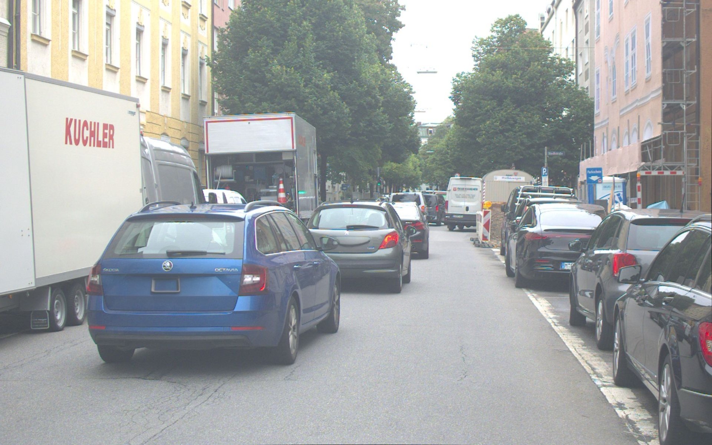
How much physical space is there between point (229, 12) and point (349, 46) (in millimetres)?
10109

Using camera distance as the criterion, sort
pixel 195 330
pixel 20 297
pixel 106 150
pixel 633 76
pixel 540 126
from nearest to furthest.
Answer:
pixel 195 330, pixel 20 297, pixel 106 150, pixel 633 76, pixel 540 126

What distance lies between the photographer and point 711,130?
41587 millimetres

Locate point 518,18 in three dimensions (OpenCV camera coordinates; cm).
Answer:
(915, -1100, 7051)

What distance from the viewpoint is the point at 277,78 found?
172ft

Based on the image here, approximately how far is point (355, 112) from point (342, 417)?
43.3 metres

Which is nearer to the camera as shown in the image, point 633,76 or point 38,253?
point 38,253

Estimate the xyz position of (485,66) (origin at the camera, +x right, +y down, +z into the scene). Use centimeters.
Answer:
(739, -841, 7110)

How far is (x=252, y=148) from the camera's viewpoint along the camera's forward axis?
34.9m

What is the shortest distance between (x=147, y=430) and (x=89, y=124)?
7.54m

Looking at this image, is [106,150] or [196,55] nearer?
[106,150]

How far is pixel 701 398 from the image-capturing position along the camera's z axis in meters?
6.96

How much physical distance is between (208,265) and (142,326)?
71 centimetres

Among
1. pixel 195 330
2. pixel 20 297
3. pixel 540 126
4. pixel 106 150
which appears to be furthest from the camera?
pixel 540 126

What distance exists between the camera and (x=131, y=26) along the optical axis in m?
42.8

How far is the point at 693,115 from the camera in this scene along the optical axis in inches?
1795

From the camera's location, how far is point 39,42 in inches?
1320

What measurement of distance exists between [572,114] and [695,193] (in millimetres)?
27127

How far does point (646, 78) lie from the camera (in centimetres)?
4693

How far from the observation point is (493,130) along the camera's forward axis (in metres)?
66.6

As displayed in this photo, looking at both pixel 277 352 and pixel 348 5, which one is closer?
pixel 277 352

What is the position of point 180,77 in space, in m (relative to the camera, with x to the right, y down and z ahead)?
(-6.84, -5.52, 50.32)

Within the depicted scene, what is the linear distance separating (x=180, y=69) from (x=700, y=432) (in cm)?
4469
